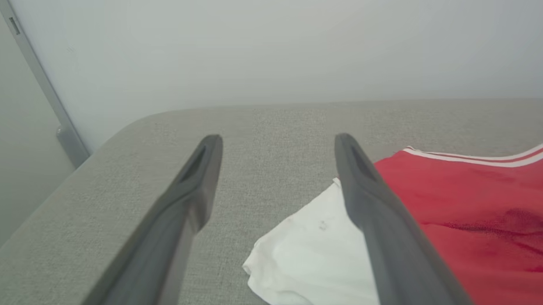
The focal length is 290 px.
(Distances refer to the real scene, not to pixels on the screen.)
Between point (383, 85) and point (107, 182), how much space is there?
523 mm

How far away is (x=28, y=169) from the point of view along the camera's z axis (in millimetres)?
673

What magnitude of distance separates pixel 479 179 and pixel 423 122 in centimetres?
12.3

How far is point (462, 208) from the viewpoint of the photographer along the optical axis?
21.3 cm

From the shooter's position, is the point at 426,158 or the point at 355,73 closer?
the point at 426,158

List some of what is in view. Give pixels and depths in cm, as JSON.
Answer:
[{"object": "red cloth", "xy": [517, 230], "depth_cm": 19.9}, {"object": "sleeve", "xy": [313, 260], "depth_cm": 23.3}]

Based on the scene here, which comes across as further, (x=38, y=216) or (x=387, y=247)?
(x=38, y=216)

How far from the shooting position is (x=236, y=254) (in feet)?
0.819

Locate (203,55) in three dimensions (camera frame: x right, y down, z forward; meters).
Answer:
(-0.148, -0.211, 0.604)

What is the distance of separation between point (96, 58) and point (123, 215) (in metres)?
0.509

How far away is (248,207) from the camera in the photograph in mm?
287

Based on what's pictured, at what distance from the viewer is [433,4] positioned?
0.475 m

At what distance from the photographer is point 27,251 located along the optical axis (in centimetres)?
29.7

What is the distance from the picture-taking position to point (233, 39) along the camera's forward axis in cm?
57.3

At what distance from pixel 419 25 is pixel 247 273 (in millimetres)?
524

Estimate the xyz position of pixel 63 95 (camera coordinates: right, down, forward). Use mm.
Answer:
(-534, -146, 730)

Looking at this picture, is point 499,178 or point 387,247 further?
point 499,178

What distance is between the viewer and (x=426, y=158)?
0.292 meters
